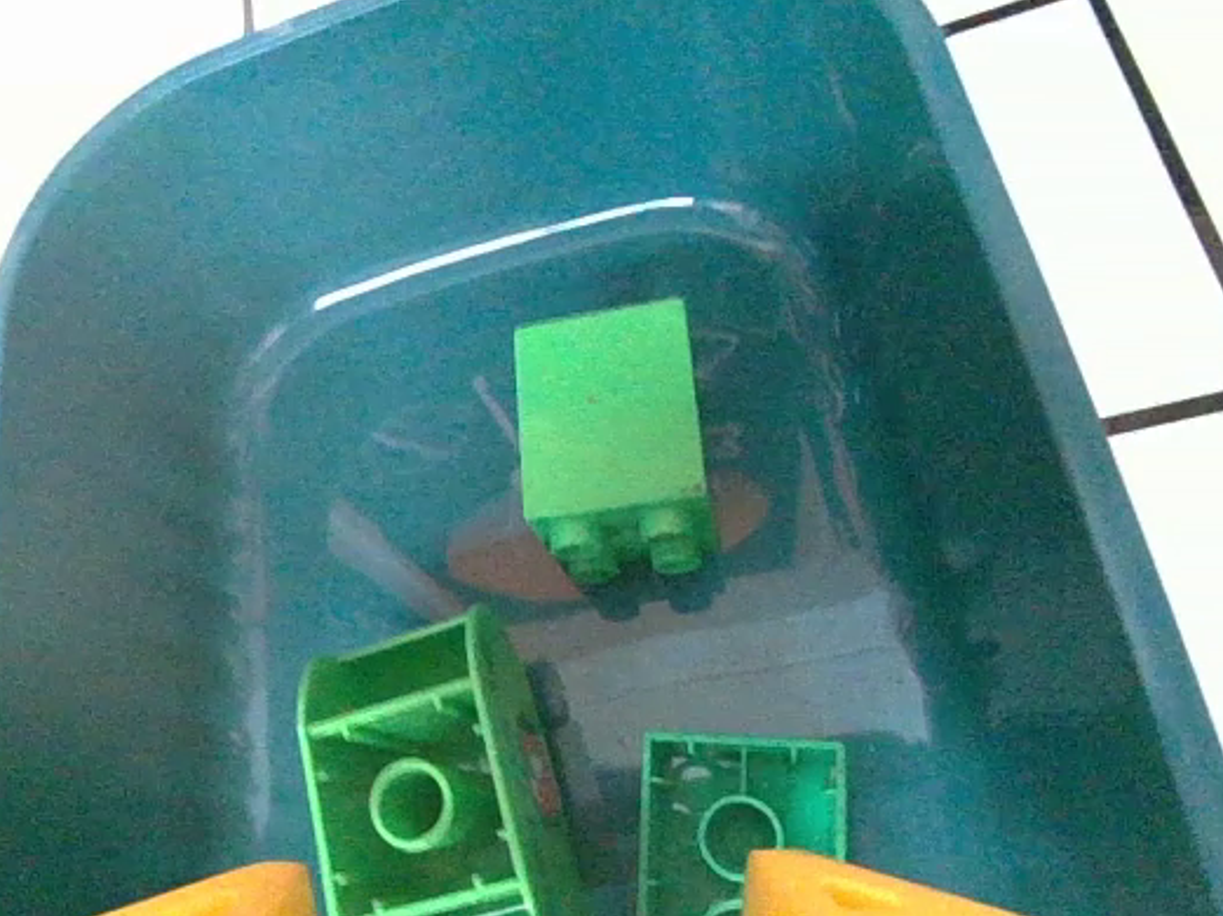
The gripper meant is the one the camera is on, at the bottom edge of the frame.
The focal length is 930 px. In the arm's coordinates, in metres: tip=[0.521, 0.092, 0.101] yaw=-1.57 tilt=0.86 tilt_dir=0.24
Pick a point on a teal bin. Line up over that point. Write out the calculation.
Teal bin: at (36, 461)
Where the gripper would land: (625, 908)
Gap right in the image ~ -0.096 m
Gap up in the image ~ 0.076 m
Image right, in the arm's axes = (cos(yaw), sin(yaw)) = (cos(-1.57), sin(-1.57)) = (0.001, -1.000)
Image up, in the arm's axes = (-sin(yaw), cos(yaw)) = (1.000, 0.001)
Move = gap right * image right + gap up * image up = -0.096 * (0.001, -1.000) + 0.076 * (1.000, 0.001) = (0.076, 0.096) m
Target = tip + move = (0.521, 0.092) + (0.076, 0.096) = (0.597, 0.188) m
Length of the move = sqrt(0.076**2 + 0.096**2) = 0.122 m
Already lined up (within 0.02 m)? 0.122 >= 0.02, so no
